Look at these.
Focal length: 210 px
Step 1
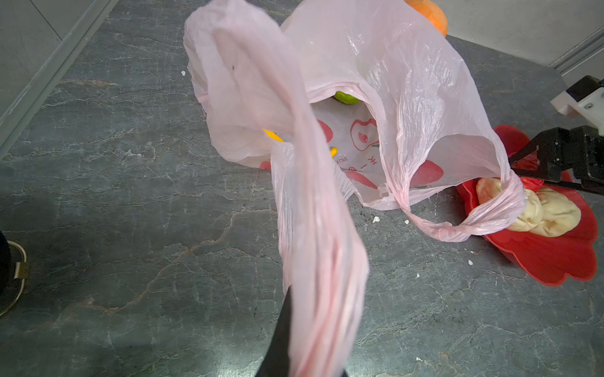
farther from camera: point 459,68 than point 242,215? nope
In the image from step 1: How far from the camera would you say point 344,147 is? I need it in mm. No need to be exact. Measured from the camera, point 344,147 is 357 mm away.
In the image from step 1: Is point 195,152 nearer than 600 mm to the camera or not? yep
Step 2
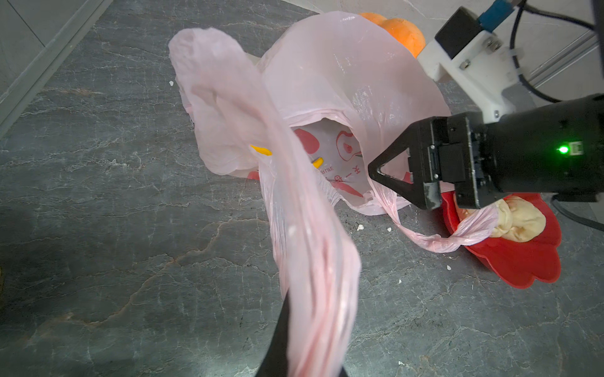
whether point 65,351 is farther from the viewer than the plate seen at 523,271 nope
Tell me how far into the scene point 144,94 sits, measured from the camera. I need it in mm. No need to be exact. The z-distance from the camera to point 144,94 is 332 mm.
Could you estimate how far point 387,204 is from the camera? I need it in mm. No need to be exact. The depth of point 387,204 is 240 mm.
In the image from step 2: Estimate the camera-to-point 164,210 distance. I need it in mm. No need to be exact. From where the picture was taken, point 164,210 is about 273 mm away.
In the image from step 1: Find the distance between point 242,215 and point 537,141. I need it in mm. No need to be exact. As the crow flies, point 242,215 to point 537,141 is 427 mm.
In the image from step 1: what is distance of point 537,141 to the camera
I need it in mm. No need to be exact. Seen from the camera, point 537,141 lies at a depth of 302 mm.
